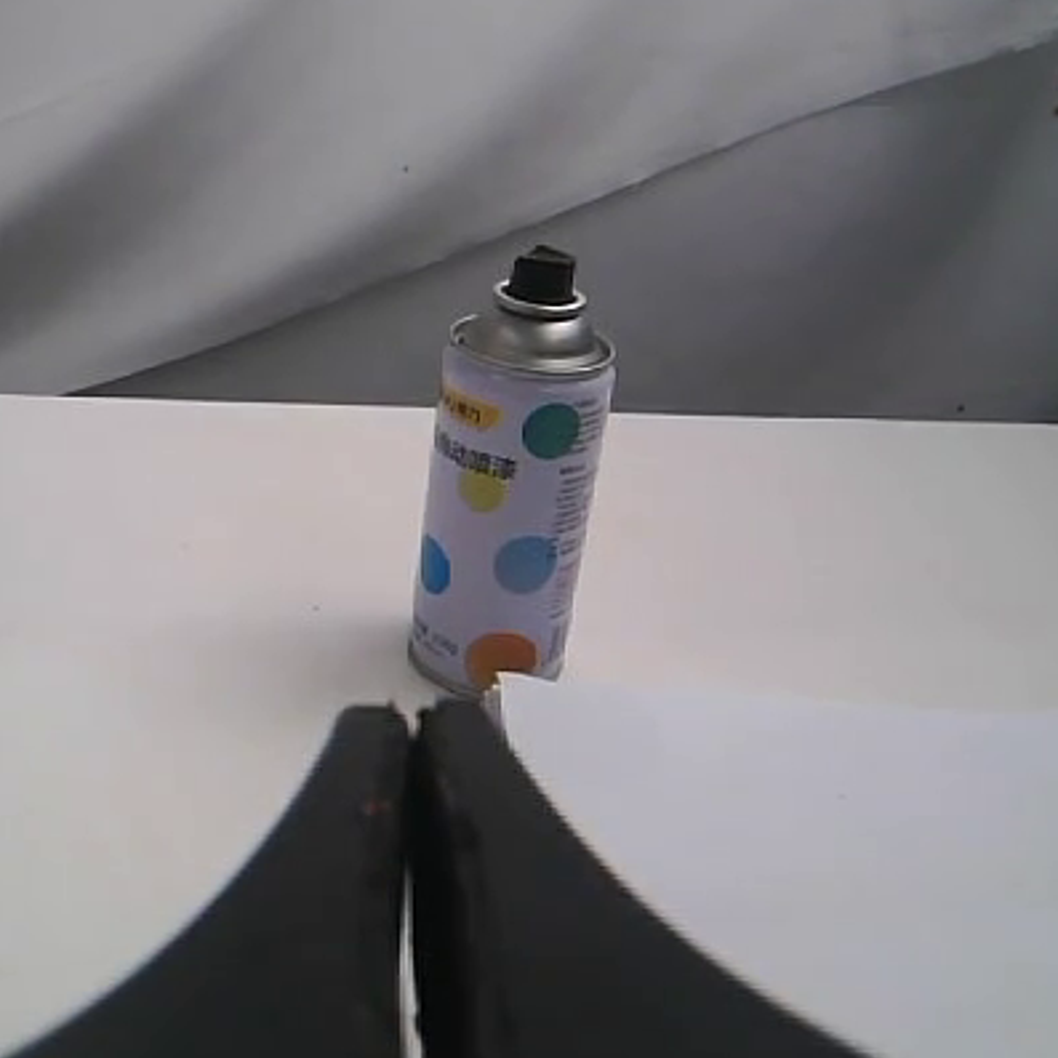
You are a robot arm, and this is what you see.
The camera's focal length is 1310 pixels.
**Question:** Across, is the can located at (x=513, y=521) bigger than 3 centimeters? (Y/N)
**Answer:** Y.

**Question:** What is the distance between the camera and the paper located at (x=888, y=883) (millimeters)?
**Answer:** It's roughly 407 millimeters from the lens.

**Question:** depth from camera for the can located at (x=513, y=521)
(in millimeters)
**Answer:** Around 440 millimeters.

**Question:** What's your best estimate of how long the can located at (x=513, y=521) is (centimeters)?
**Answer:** About 15.6 centimeters.

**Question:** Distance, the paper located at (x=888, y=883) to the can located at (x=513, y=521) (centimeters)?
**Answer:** About 16.2 centimeters apart.

